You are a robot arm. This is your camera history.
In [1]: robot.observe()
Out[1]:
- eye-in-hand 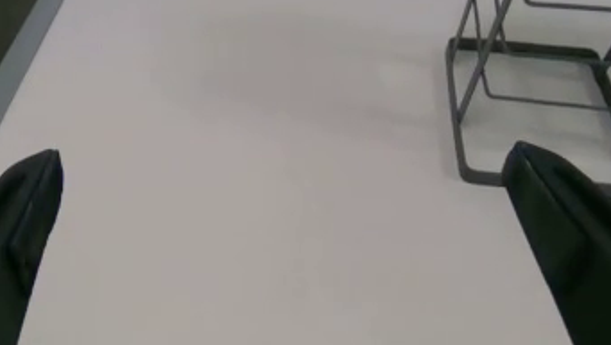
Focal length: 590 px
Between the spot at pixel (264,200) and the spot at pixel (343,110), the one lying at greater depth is the spot at pixel (343,110).
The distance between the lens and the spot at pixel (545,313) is 32.3 centimetres.
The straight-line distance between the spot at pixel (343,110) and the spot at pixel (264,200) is 10.3 centimetres.
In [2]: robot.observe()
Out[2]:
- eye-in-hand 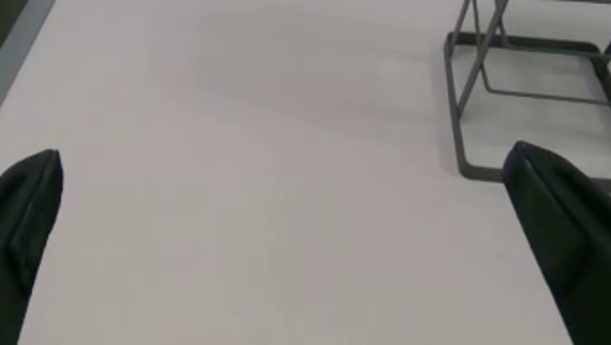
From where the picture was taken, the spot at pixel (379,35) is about 48.4 centimetres away.
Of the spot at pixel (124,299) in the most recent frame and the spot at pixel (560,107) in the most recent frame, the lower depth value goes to the spot at pixel (124,299) in the most recent frame.
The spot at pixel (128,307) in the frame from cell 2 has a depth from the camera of 29.8 centimetres.
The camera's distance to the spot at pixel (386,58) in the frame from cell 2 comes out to 46.3 centimetres.
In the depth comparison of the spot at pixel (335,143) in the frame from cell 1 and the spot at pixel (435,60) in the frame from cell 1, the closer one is the spot at pixel (335,143) in the frame from cell 1.
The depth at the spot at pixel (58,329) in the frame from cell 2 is 28.6 centimetres.
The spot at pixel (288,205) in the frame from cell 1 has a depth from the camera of 36.1 centimetres.
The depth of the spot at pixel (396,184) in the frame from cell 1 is 38.0 centimetres.
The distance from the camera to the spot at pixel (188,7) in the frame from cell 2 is 49.7 centimetres.
